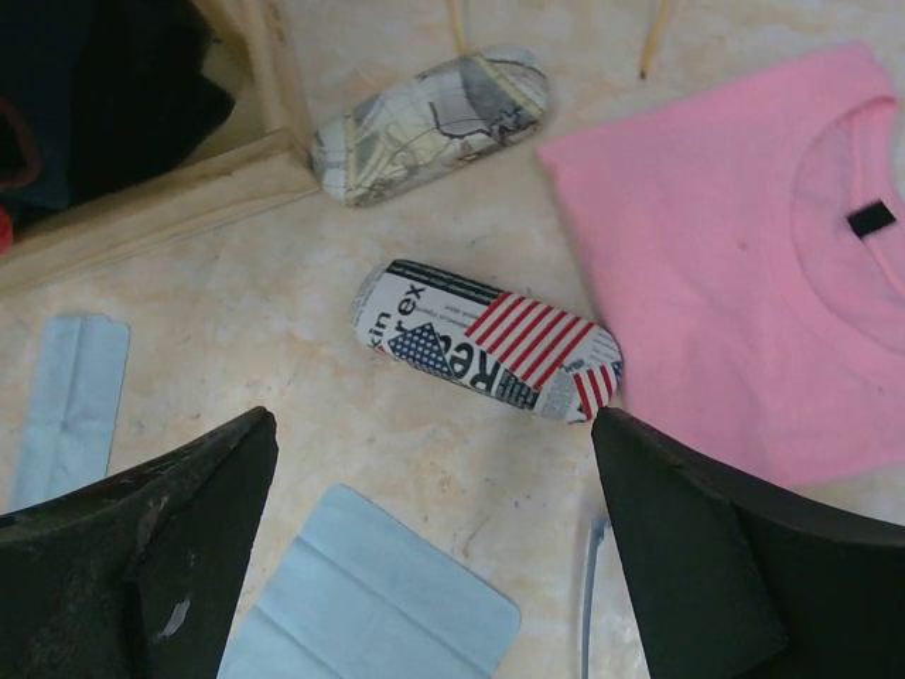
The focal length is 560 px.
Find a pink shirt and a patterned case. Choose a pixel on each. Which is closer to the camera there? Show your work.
Pink shirt: pixel (755, 317), depth ≈ 29.9 cm
Patterned case: pixel (475, 105), depth ≈ 34.0 cm
Comparison: 29.9 < 34.0
Answer: pink shirt
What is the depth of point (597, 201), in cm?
32.0
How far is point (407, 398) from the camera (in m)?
0.344
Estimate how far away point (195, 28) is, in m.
0.407
